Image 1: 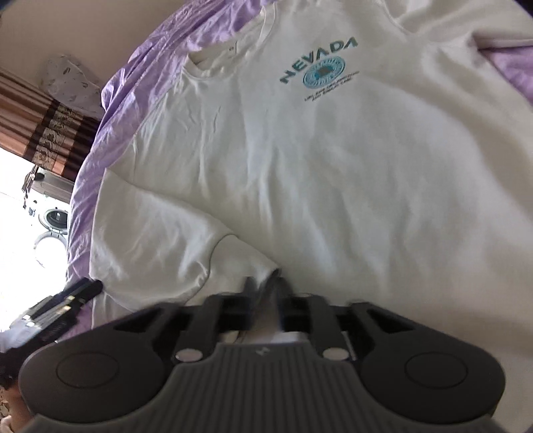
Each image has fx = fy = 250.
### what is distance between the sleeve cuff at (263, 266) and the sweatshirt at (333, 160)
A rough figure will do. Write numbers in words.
Eighty-five millimetres

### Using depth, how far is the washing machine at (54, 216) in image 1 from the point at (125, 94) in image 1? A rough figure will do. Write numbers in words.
One thousand eight hundred ninety-five millimetres

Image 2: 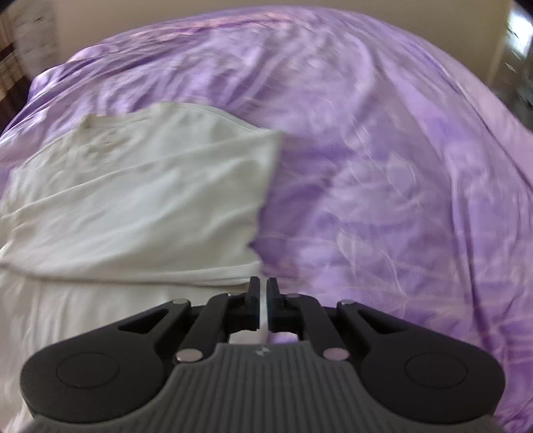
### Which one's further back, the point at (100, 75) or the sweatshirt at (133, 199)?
The point at (100, 75)

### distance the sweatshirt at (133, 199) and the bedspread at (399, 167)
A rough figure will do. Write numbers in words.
Three hundred sixteen millimetres

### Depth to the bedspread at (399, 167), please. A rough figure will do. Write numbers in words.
Two hundred sixty-two millimetres

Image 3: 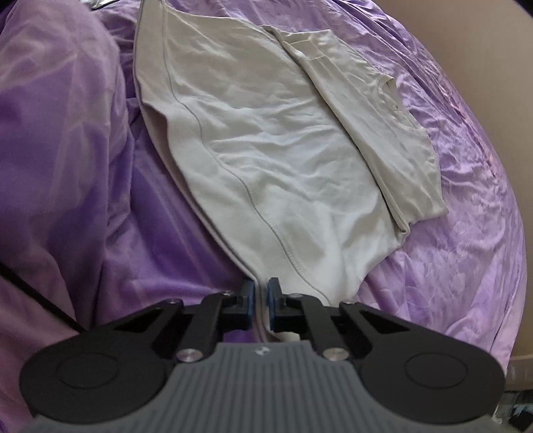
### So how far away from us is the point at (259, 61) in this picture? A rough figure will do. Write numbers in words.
Three hundred fifty-six millimetres

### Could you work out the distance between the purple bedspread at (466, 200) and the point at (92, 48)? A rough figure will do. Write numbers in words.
Seven hundred fifty-three millimetres

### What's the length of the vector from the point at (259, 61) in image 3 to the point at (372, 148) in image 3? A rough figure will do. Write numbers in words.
Two hundred forty-four millimetres

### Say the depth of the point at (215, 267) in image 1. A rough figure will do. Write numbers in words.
One hundred seventy-five millimetres

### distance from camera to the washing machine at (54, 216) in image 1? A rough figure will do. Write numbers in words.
One thousand six hundred forty-nine millimetres

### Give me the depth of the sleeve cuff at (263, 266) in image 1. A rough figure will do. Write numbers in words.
One hundred fifty-seven millimetres

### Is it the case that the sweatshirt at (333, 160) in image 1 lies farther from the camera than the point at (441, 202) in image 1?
Yes

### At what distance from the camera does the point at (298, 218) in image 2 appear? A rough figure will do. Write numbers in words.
Two hundred forty-one millimetres

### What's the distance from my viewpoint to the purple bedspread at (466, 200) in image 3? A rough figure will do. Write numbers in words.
Four hundred ninety-eight millimetres

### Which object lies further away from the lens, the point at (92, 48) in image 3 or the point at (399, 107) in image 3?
The point at (399, 107) in image 3

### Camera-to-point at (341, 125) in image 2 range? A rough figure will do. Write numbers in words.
Three hundred two millimetres

